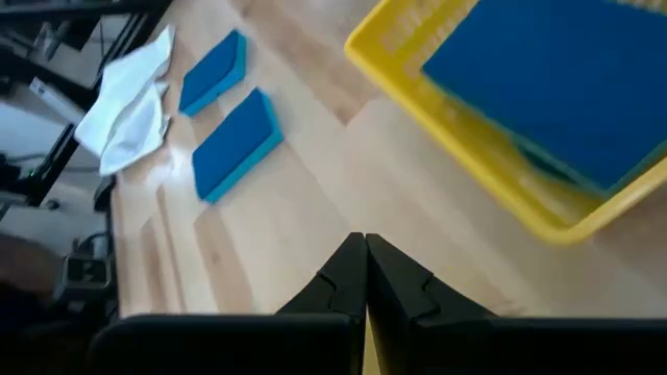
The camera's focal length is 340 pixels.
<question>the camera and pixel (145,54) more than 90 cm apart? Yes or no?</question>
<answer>No</answer>
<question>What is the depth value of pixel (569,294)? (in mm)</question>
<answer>Close to 146 mm.</answer>
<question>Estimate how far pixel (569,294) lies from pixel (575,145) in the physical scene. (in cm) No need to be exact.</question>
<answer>Looks like 6 cm.</answer>
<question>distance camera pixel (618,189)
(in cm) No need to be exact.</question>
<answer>It's 12 cm away.</answer>
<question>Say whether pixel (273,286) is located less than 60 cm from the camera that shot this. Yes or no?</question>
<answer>Yes</answer>
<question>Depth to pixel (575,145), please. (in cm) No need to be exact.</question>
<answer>The camera is 13 cm from pixel (575,145).</answer>
